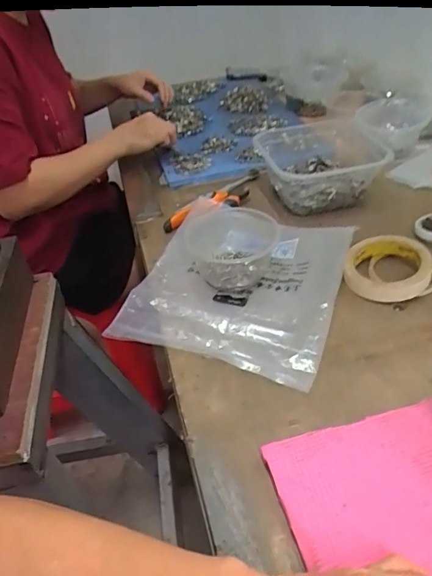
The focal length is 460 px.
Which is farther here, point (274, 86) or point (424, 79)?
point (274, 86)

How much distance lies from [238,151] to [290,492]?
0.646 meters

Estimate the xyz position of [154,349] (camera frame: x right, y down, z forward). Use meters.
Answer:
(-0.158, 0.159, 1.186)

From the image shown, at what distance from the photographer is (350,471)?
1.217 ft

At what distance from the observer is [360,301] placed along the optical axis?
527mm

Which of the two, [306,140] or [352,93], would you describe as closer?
[306,140]

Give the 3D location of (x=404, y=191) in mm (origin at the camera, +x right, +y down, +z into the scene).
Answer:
(293, -150, 716)

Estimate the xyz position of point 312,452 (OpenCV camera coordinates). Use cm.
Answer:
(8.1, 13.7, 38.4)

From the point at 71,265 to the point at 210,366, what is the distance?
46.7 cm

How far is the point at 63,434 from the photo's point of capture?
3.926 feet

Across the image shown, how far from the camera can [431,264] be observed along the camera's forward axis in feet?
1.739

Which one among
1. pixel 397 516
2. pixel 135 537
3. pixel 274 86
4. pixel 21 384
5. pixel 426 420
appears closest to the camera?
pixel 135 537

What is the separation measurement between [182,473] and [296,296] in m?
0.701

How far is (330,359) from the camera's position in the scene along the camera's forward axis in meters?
0.471

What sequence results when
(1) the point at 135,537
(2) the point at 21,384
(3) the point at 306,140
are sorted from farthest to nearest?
(3) the point at 306,140 > (2) the point at 21,384 > (1) the point at 135,537

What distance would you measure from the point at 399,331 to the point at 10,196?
62.1 centimetres

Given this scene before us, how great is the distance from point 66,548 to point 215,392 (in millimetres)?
198

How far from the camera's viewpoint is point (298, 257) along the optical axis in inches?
23.41

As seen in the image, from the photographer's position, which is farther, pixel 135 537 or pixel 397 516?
pixel 397 516

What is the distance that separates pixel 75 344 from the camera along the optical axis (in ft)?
2.400

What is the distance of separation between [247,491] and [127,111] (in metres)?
0.871

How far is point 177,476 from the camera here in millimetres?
1076

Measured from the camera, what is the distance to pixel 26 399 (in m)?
0.506
